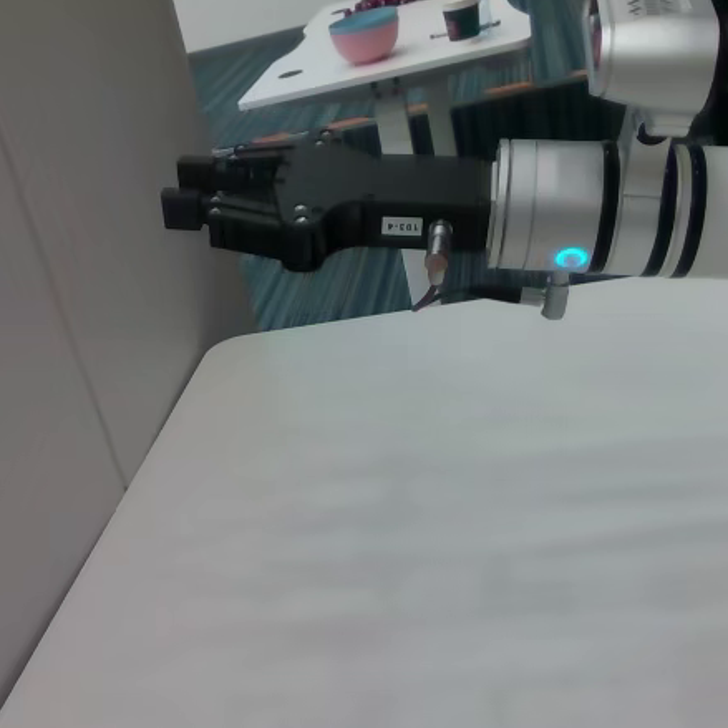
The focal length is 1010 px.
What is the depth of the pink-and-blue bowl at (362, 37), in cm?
175.6
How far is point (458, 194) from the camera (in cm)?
41.0
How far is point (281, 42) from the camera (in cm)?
463.8
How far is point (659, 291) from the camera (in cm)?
72.3
